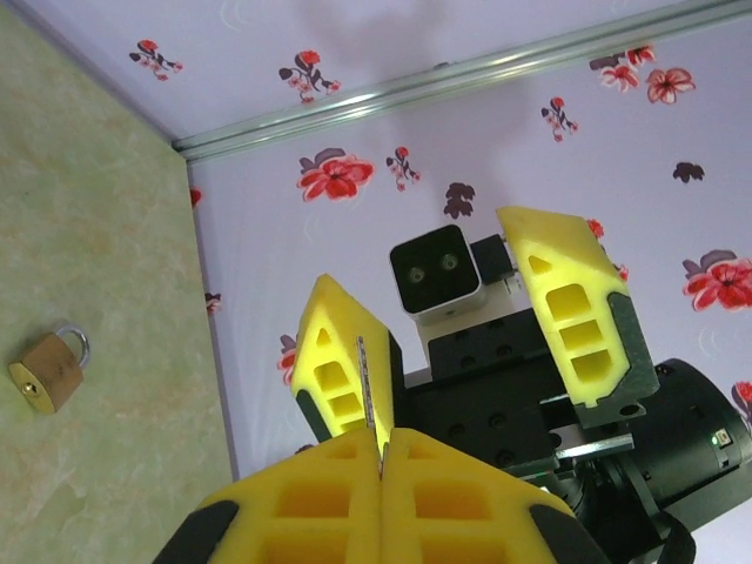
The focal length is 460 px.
the brass padlock at column 48, row 375 - width: 44 mm
